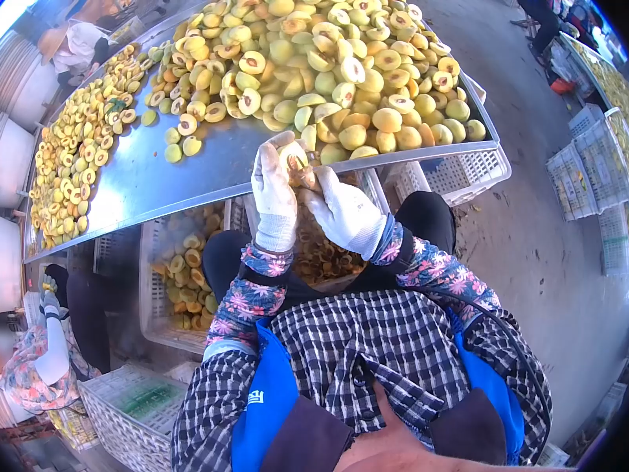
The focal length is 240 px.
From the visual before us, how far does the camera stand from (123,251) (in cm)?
86.8

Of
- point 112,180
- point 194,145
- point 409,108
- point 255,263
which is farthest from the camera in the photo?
point 112,180

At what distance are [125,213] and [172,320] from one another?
0.427 metres

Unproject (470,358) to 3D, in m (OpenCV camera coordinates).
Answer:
(0.166, 0.130, 0.192)

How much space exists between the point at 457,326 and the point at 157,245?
2.916 feet

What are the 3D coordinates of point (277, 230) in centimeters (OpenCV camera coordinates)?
(-4.8, -0.7, 31.2)

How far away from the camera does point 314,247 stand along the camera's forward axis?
700 mm

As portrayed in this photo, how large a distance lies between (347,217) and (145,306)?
75.0 cm

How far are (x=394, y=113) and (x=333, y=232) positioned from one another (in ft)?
0.963

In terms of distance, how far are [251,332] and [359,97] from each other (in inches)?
19.72

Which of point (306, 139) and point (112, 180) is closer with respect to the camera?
point (306, 139)

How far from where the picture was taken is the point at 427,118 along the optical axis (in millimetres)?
463

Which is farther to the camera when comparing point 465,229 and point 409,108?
point 465,229

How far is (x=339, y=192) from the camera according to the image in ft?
0.997

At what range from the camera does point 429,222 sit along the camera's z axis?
45.4 centimetres

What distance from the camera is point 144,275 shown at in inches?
25.85

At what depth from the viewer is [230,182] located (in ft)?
1.686

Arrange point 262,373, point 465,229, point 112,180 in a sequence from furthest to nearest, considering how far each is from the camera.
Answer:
point 465,229 > point 112,180 > point 262,373

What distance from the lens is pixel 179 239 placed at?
0.702m

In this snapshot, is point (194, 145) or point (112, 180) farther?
point (112, 180)

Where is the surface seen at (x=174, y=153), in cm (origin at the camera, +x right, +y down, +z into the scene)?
(-36.8, -21.7, 53.7)

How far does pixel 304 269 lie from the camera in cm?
71.4

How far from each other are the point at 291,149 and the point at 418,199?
0.295m
